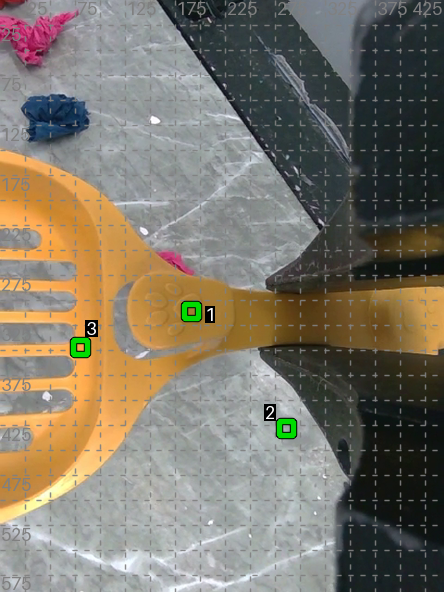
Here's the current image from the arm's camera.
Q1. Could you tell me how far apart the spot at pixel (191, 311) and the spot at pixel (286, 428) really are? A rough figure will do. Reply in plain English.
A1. The Euclidean distance from the spot at pixel (191, 311) to the spot at pixel (286, 428) measures 22 centimeters.

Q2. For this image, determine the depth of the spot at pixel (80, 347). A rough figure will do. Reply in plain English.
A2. The camera sees the spot at pixel (80, 347) at a depth of 13 centimeters.

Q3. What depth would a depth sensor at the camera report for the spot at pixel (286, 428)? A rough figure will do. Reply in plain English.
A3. The range from the camera to the spot at pixel (286, 428) is 30 centimeters.

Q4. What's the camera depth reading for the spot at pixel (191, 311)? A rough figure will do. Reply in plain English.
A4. Seen from the camera, the spot at pixel (191, 311) lies at a depth of 11 centimeters.

